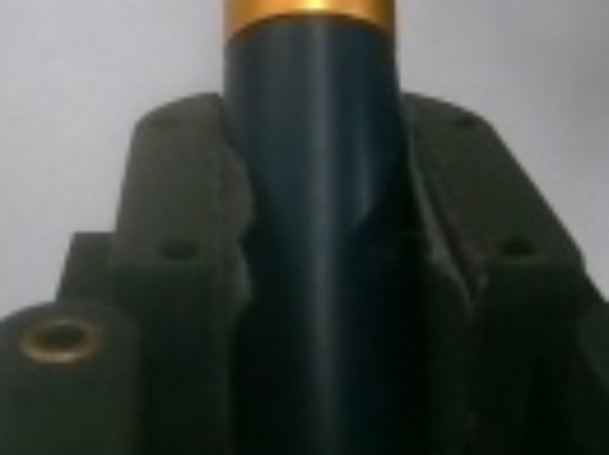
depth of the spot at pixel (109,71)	19.3 cm.
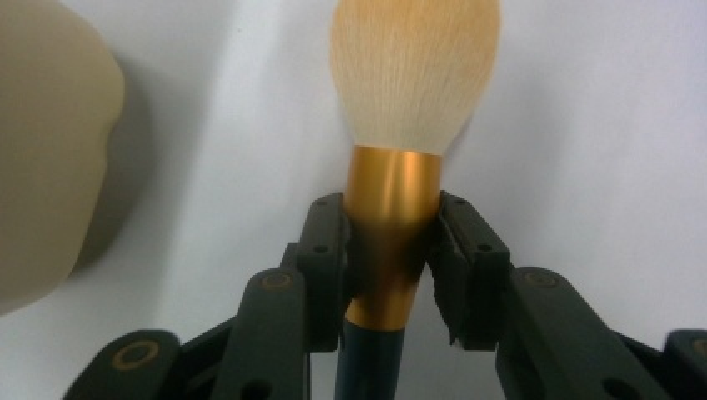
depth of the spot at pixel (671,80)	11.5 cm.
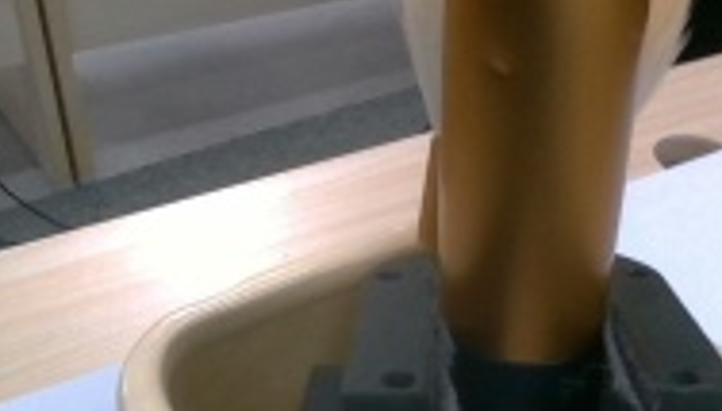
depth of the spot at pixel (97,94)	148.9 cm.
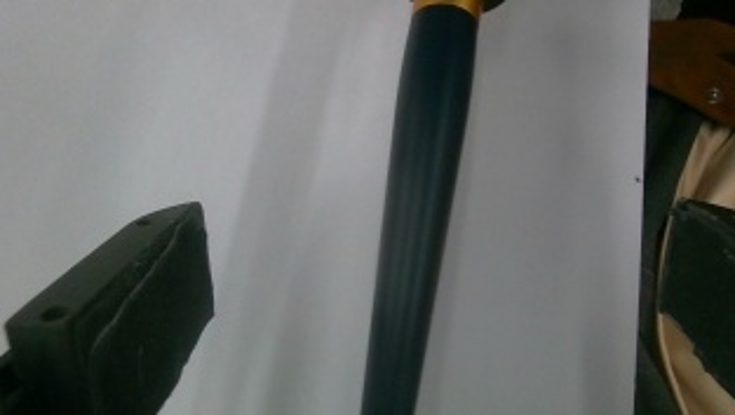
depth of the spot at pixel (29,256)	15.6 cm.
